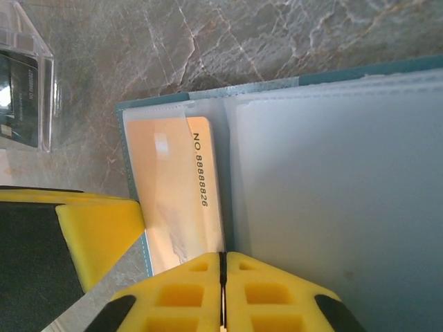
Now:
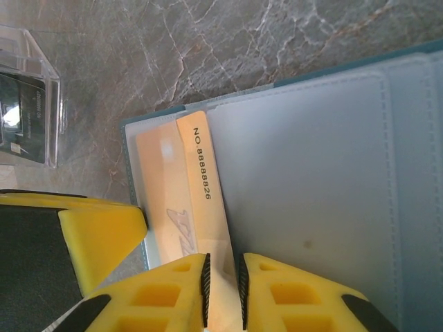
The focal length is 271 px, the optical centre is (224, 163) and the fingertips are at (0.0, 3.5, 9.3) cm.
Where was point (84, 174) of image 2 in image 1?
[80, 161]
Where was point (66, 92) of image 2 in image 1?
[61, 72]
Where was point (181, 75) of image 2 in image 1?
[191, 56]
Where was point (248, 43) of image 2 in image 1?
[274, 19]
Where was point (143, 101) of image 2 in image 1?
[147, 84]
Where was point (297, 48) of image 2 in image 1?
[337, 26]
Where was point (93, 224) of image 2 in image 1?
[91, 219]
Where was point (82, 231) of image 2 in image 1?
[78, 227]
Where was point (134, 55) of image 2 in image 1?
[137, 32]
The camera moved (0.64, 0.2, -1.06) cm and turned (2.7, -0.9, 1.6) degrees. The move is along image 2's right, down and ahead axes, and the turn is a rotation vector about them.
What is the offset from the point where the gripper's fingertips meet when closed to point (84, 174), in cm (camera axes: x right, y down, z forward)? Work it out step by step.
Same point in image 1: (80, 161)
Lens distortion: small
Corrected for the turn = (80, 161) rotated by (-2.7, 0.9, -1.6) degrees = (85, 178)
Shift in y = 178 - 174 = 4 px, too small to triangulate
Estimated depth ≈ 22.3 cm
Right of the camera = (x - centre x) × depth / focal length = (84 - 224) × 22.3 / 271 = -11.5 cm
Down from the camera = (y - centre y) × depth / focal length = (174 - 163) × 22.3 / 271 = 0.9 cm
From the fingertips = (right, down, depth) - fingertips = (-11.5, 0.9, 22.3) - (0.0, 3.5, 9.3) = (-11.5, -2.6, 13.0) cm
Would the fingertips close on that exact spot? no
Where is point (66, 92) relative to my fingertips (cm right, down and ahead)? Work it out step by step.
Same point in image 1: (61, 72)
Lens distortion: small
Corrected for the turn = (61, 72) rotated by (-2.7, 0.9, -1.6) degrees = (67, 91)
Shift in x = 67 - 66 = 1 px, too small to triangulate
Estimated depth ≈ 21.9 cm
Right of the camera = (x - centre x) × depth / focal length = (66 - 224) × 21.9 / 271 = -12.8 cm
Down from the camera = (y - centre y) × depth / focal length = (92 - 163) × 21.9 / 271 = -5.7 cm
From the fingertips = (right, down, depth) - fingertips = (-12.8, -5.7, 21.9) - (0.0, 3.5, 9.3) = (-12.8, -9.2, 12.6) cm
Would the fingertips close on that exact spot? no
